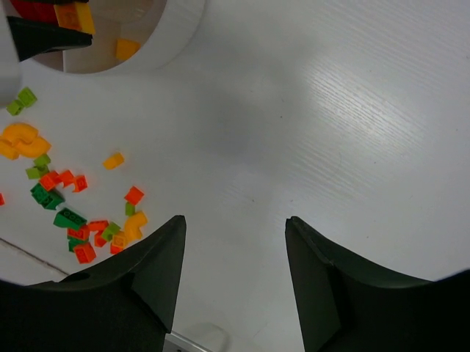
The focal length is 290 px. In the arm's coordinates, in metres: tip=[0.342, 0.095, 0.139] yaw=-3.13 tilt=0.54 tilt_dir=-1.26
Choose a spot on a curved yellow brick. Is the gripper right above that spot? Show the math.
Curved yellow brick: at (40, 147)
Where the gripper would land: (262, 150)
Offset right in the picture ≈ -0.252 m
Offset up in the picture ≈ -0.003 m
Picture right, in the arm's axes = (cos(yaw), sin(yaw)) = (cos(-3.13), sin(-3.13)) = (-1.000, -0.012)
Picture up, in the arm's axes = (-sin(yaw), cos(yaw)) = (0.012, -1.000)
Move = offset right × picture right + offset up × picture up = -0.252 × (-1.000, -0.012) + (-0.003) × (0.012, -1.000) = (0.252, 0.006) m
Target = tip + move = (0.342, 0.095) + (0.252, 0.006) = (0.594, 0.101) m
Length of the move = √(0.252² + 0.006²) = 0.252 m
Lined up (within 0.02 m)? 0.252 ≥ 0.02, so no
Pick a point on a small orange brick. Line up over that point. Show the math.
Small orange brick: at (85, 253)
Where the gripper would land: (262, 150)
Offset right in the picture ≈ -0.219 m
Offset up in the picture ≈ -0.138 m
Picture right, in the arm's axes = (cos(yaw), sin(yaw)) = (cos(-3.13), sin(-3.13)) = (-1.000, -0.012)
Picture up, in the arm's axes = (-sin(yaw), cos(yaw)) = (0.012, -1.000)
Move = offset right × picture right + offset up × picture up = -0.219 × (-1.000, -0.012) + (-0.138) × (0.012, -1.000) = (0.217, 0.141) m
Target = tip + move = (0.342, 0.095) + (0.217, 0.141) = (0.559, 0.236) m
Length of the move = √(0.217² + 0.141²) = 0.259 m
Lined up before the move (within 0.02 m)? 0.259 ≥ 0.02, so no
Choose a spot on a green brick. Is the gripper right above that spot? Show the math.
Green brick: at (26, 95)
Where the gripper would land: (262, 150)
Offset right in the picture ≈ -0.255 m
Offset up in the picture ≈ 0.053 m
Picture right, in the arm's axes = (cos(yaw), sin(yaw)) = (cos(-3.13), sin(-3.13)) = (-1.000, -0.012)
Picture up, in the arm's axes = (-sin(yaw), cos(yaw)) = (0.012, -1.000)
Move = offset right × picture right + offset up × picture up = -0.255 × (-1.000, -0.012) + 0.053 × (0.012, -1.000) = (0.256, -0.050) m
Target = tip + move = (0.342, 0.095) + (0.256, -0.050) = (0.598, 0.045) m
Length of the move = √(0.256² + (-0.050)²) = 0.261 m
Lined up (within 0.02 m)? 0.261 ≥ 0.02, so no
